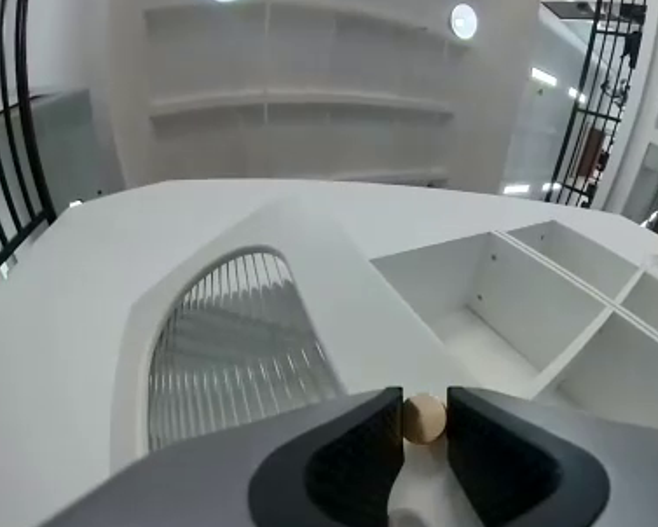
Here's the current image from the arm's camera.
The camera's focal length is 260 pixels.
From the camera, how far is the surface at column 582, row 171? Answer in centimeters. 263.0cm
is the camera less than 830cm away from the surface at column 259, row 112 Yes
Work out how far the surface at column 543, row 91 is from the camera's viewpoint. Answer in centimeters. 336.4cm
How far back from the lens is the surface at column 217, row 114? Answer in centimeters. 349.9cm
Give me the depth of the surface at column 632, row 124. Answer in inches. 61.0in
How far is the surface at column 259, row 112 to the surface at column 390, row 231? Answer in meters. 3.528m
